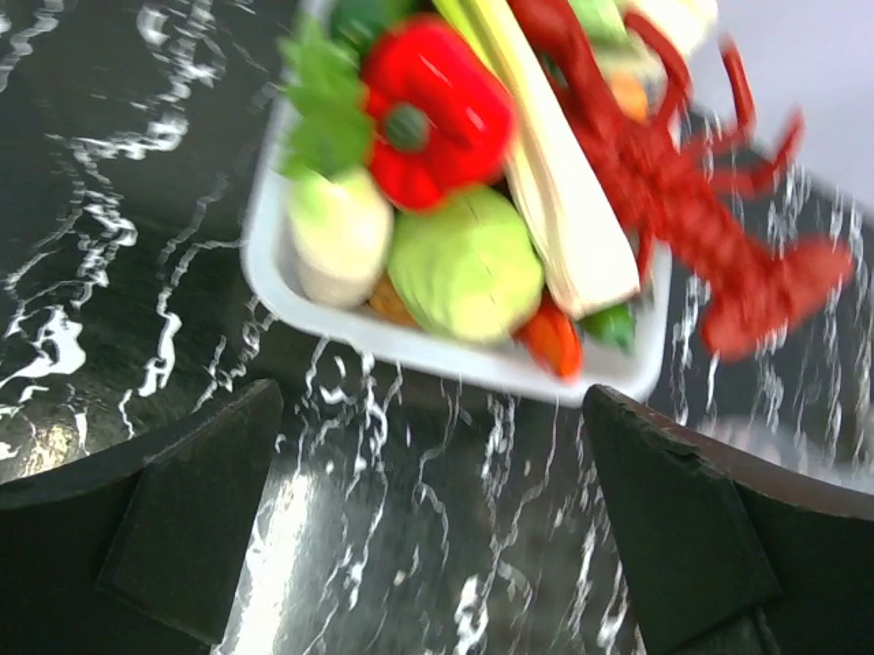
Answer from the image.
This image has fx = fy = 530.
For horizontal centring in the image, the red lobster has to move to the left.
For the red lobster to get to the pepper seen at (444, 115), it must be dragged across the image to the left.
